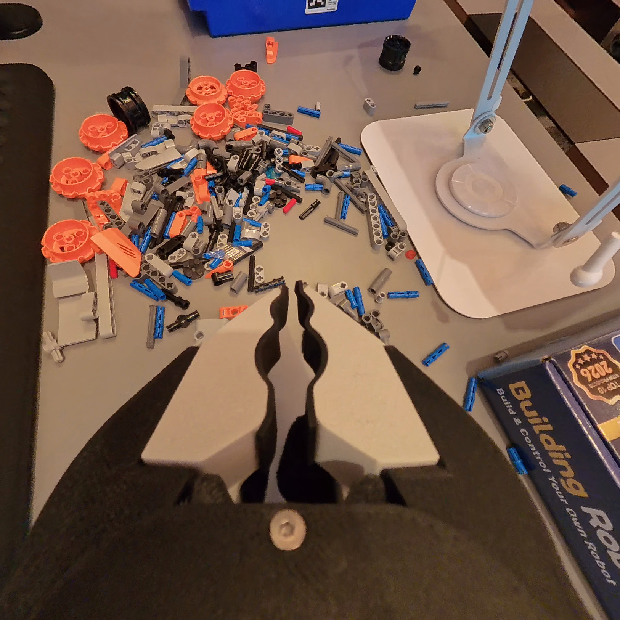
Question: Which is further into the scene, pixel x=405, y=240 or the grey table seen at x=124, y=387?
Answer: Ranking pixel x=405, y=240 and the grey table seen at x=124, y=387 by depth, the farther comes out as pixel x=405, y=240.

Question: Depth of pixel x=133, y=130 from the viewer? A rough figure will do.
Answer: Seen from the camera, pixel x=133, y=130 lies at a depth of 28 centimeters.

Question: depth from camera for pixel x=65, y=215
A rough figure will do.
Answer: Along the camera's viewing axis, pixel x=65, y=215 is 24 centimeters out.

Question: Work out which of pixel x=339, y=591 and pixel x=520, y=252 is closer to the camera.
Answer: Comparing pixel x=339, y=591 and pixel x=520, y=252, the smaller distance from the camera belongs to pixel x=339, y=591.

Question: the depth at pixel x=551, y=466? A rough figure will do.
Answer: From where the picture was taken, pixel x=551, y=466 is about 18 centimeters away.

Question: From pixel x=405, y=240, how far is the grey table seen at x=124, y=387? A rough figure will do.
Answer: The Euclidean distance from pixel x=405, y=240 to the grey table seen at x=124, y=387 measures 24 centimeters.

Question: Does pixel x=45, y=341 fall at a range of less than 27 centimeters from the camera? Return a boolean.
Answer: true

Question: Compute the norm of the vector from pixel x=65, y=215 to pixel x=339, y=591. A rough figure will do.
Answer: The direct distance between pixel x=65, y=215 and pixel x=339, y=591 works out to 30 centimeters.

